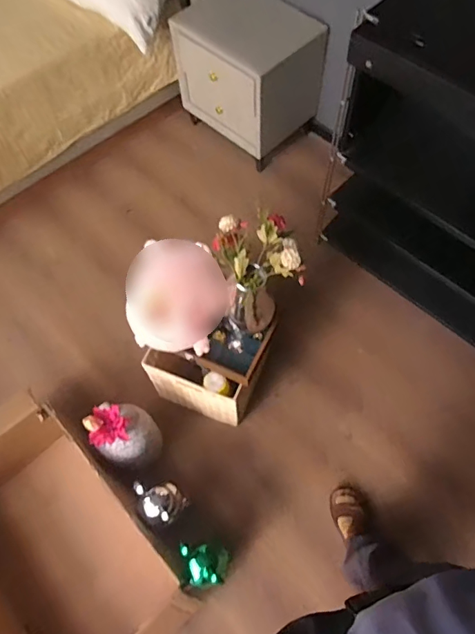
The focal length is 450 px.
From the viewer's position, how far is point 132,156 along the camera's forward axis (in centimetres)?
198.8

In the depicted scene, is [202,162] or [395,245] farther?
[202,162]

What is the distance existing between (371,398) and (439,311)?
394 millimetres

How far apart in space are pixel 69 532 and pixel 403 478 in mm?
1044

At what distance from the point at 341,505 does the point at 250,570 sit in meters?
0.314

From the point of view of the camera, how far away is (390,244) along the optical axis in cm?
146.4

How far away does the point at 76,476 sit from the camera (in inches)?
56.90

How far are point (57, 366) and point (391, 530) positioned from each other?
1212 millimetres

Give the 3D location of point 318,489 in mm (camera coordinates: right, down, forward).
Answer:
(253, 533, 1349)

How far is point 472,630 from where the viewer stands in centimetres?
30.9

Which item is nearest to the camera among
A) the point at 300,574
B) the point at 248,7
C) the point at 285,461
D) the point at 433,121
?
the point at 433,121

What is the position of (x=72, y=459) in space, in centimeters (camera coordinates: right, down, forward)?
(-52.1, 45.7, 145.0)

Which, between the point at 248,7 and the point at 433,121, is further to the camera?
the point at 248,7

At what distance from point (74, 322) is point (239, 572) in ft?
3.335

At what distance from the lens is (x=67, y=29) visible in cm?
164.3

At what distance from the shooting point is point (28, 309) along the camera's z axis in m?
1.688

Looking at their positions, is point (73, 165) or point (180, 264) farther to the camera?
point (73, 165)

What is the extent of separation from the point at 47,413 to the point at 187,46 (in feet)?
4.509

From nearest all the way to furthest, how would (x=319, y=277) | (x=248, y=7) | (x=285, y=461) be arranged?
(x=285, y=461) < (x=319, y=277) < (x=248, y=7)

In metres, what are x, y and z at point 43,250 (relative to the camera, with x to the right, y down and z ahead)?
(-0.751, -0.256, 1.805)

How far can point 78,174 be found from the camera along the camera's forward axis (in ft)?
6.286

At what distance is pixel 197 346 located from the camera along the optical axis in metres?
1.165

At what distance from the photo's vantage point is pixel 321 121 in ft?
6.414
